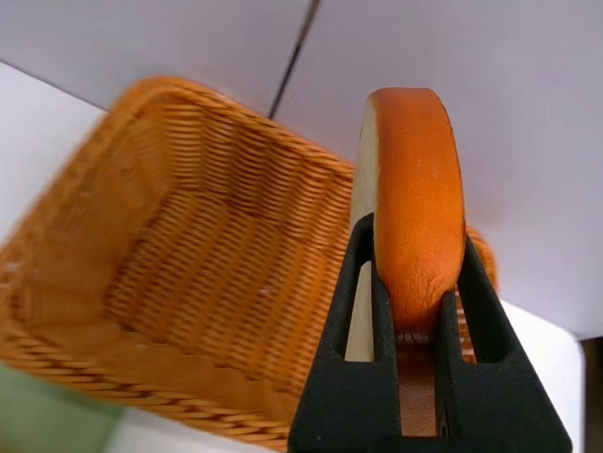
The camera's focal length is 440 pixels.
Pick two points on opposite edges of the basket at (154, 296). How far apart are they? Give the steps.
Physical size ≈ 20.2 cm
Edges: (120, 403), (218, 94)
Size in pixels = √((218 - 120)² + (403 - 94)²) = 324 px
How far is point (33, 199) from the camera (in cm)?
31.1
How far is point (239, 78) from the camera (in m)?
0.290
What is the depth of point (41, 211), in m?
0.231
